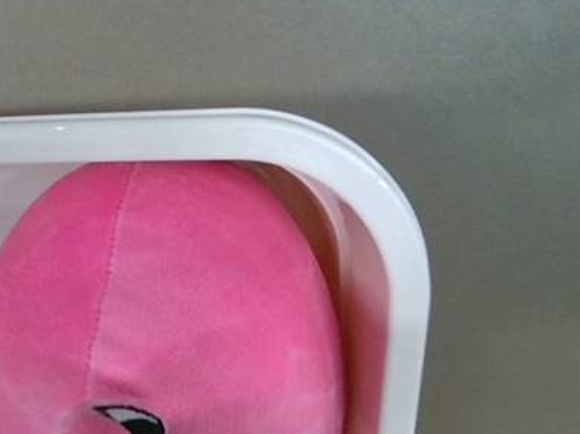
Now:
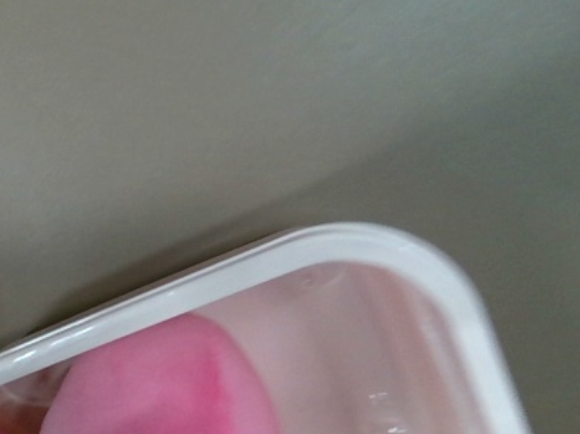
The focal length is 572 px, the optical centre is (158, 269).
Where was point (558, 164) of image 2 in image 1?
[528, 182]
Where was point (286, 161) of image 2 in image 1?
[250, 55]
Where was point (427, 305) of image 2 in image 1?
[367, 270]
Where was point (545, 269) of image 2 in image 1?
[463, 291]
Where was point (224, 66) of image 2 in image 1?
out of view
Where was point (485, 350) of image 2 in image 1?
[415, 349]
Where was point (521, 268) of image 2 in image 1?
[442, 280]
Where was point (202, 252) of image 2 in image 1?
hidden
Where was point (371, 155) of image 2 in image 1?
[347, 89]
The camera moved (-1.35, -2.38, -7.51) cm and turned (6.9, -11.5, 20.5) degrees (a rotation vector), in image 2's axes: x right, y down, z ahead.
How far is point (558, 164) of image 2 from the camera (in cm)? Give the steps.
Same point in image 1: (528, 182)
Lens distortion: small
With the camera's turn undone = (528, 182) rotated by (-6.9, 11.5, -20.5) degrees = (649, 80)
Parallax in x = 649 - 558 = 91 px
Pixels from centre = 649 - 158 = 491 px
Depth = (focal length · move right - pixels from centre · move ahead) / parallax = (572 · (-1.35) - 491 · (-7.51)) / 91 = (-772.2 - (-3687.41)) / 91 = 2915.21 / 91 = 32.0 cm
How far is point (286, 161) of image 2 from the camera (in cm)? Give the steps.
Same point in image 1: (250, 55)
Lens distortion: small
With the camera's turn undone = (250, 55) rotated by (-6.9, 11.5, -20.5) degrees = (294, 84)
Parallax in y = 84 - 161 = -77 px
Pixels from centre = 84 - 269 = -185 px
Depth = (focal length · move down - pixels from centre · move ahead) / parallax = (572 · (-2.38) - (-185) · (-7.51)) / (-77) = (-1361.36 - 1389.35) / (-77) = -2750.71 / (-77) = 35.7 cm
